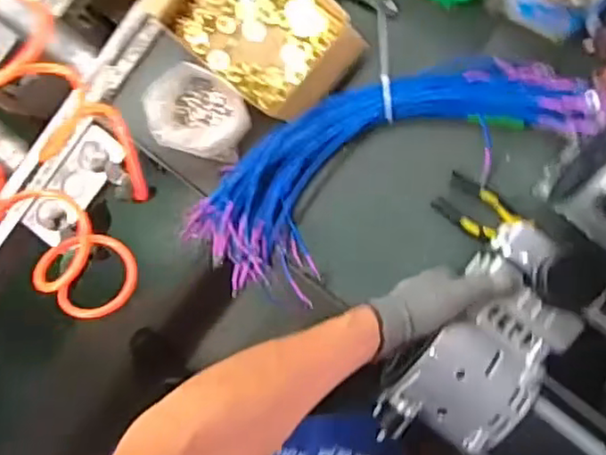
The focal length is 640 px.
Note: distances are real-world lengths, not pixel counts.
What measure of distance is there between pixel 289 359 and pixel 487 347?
0.205 meters

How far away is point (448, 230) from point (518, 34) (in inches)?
9.13

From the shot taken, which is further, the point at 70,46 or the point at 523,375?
the point at 70,46

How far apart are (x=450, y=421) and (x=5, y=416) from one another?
106.3 centimetres

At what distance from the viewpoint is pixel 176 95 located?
0.723 m

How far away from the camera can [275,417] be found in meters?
0.485

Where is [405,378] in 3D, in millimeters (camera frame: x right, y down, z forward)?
(97, 144, 613)

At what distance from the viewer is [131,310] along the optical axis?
58.08 inches

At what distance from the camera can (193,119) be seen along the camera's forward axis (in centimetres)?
73.5

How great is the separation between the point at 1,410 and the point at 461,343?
108.8cm

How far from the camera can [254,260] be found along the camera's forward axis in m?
0.714

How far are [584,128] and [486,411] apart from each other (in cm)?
30.4

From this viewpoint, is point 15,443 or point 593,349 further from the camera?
point 15,443

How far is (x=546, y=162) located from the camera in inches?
28.15

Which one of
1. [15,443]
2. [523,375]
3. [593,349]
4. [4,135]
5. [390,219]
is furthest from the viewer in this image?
[15,443]

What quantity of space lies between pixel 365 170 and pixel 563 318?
0.862 feet

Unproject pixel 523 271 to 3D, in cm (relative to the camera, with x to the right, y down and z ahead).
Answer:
(20.5, 4.1, 60.2)

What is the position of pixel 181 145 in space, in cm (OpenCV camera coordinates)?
(-13.4, -9.0, 70.2)

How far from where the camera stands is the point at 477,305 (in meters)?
0.598

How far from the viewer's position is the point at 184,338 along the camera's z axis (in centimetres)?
154.7

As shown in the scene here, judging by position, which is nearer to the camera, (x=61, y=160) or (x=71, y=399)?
(x=61, y=160)

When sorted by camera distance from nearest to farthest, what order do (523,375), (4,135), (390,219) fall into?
(523,375) → (390,219) → (4,135)

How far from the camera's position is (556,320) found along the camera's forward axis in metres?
0.599
